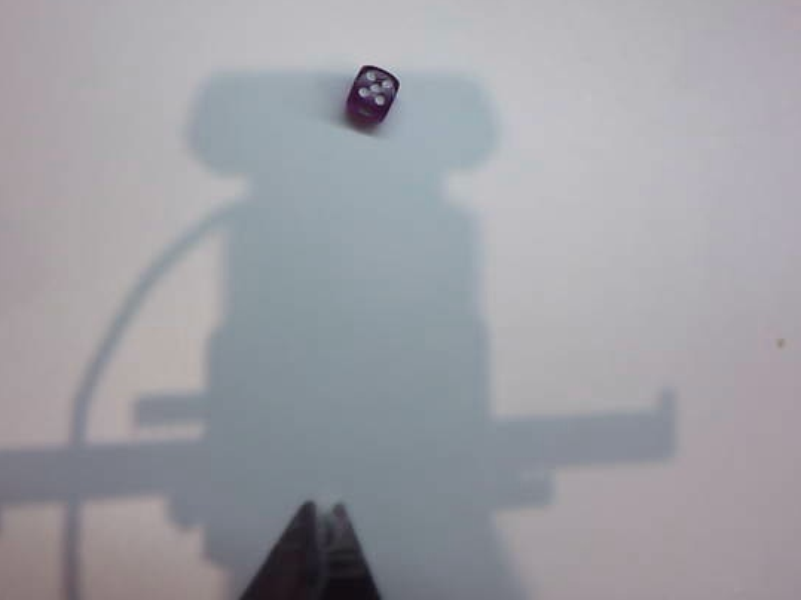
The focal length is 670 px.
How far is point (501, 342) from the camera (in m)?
0.203
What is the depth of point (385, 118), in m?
0.202
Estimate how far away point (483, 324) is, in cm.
20.2
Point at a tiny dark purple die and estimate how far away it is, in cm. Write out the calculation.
Location: (370, 95)
Endpoints: (356, 126), (384, 70)
Size in the image = sqrt((384 - 356)^2 + (126 - 70)^2) = 63 px
Physical size ≈ 1.9 cm
Distance from the camera = focal length * physical size / size in the image = 670 * 1.9 / 63 = 20.2 cm
